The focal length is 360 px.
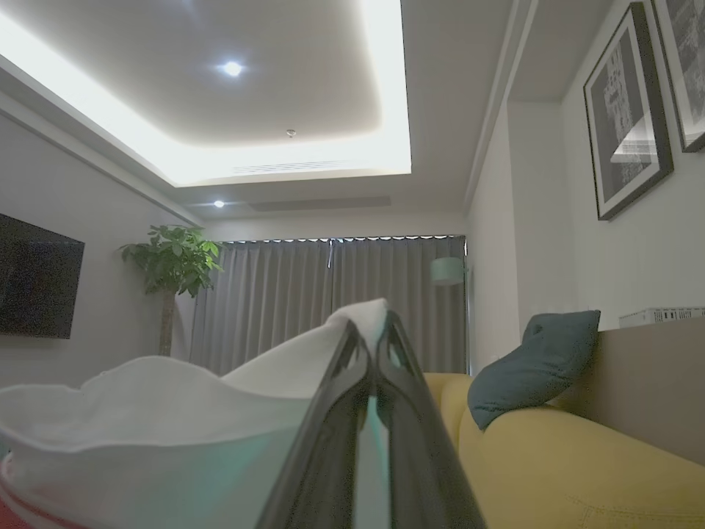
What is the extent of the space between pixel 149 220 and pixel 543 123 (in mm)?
3299

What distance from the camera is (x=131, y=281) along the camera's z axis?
320.7 centimetres

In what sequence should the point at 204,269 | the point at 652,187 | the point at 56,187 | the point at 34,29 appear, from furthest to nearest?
the point at 204,269
the point at 56,187
the point at 34,29
the point at 652,187

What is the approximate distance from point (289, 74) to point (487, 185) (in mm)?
1487

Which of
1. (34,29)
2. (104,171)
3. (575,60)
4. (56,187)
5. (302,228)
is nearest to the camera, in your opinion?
(575,60)

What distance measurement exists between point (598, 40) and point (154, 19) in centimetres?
208.4

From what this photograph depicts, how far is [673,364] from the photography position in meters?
0.610

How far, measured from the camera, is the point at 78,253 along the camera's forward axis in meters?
2.705

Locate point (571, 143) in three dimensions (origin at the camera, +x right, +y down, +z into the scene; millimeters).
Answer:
(1083, -597, 1772)

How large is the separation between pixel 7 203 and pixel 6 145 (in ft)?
1.189

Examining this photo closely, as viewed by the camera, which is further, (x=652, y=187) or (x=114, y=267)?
(x=114, y=267)

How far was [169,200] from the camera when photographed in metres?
3.742

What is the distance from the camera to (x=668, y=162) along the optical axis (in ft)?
3.352

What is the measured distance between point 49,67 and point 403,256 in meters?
3.063

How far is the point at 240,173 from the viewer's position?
3.406 meters

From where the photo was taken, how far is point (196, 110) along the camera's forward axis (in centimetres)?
265.1

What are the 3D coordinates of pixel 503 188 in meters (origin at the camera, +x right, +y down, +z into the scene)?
(0.854, -0.428, 2.044)

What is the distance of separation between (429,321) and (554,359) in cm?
272.5

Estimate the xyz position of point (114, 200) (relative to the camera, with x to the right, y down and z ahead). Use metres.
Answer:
(-1.949, -0.522, 3.084)

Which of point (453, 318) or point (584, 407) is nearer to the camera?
point (584, 407)

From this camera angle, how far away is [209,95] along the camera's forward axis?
8.165ft

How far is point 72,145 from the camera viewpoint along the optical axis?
2681 mm

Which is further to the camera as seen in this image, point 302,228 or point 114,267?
point 302,228
